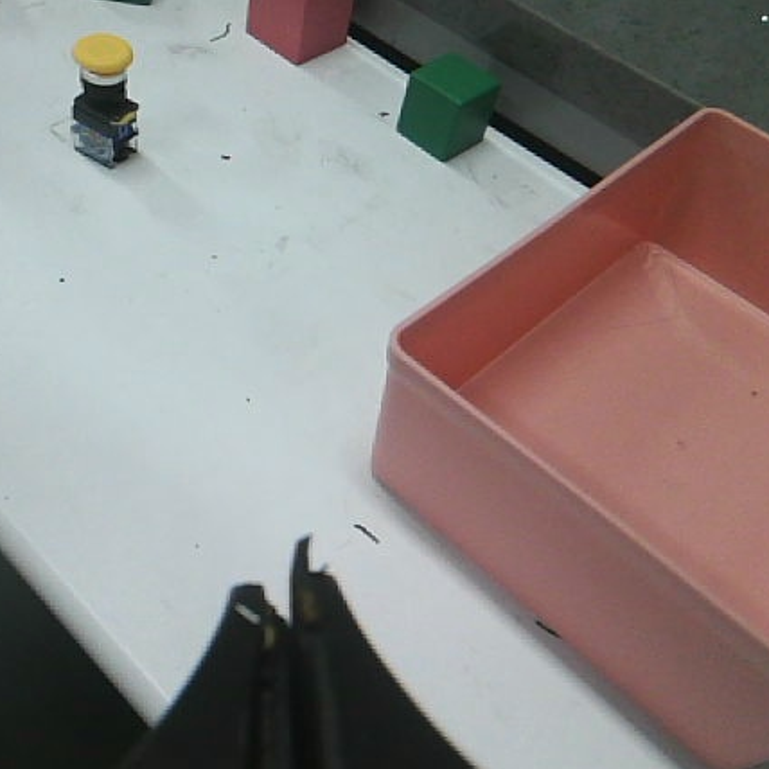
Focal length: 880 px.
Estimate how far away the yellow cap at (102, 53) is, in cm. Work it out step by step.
True span ~ 3.6 cm
Opposite edges: (72, 53), (132, 53)
Apparent span = 132 - 72 = 60 px
Distance = focal length * true span / apparent span = 880 * 3.6 / 60 = 52.8 cm
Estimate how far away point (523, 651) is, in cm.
41.9
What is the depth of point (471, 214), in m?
0.62
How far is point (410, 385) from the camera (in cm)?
39.6
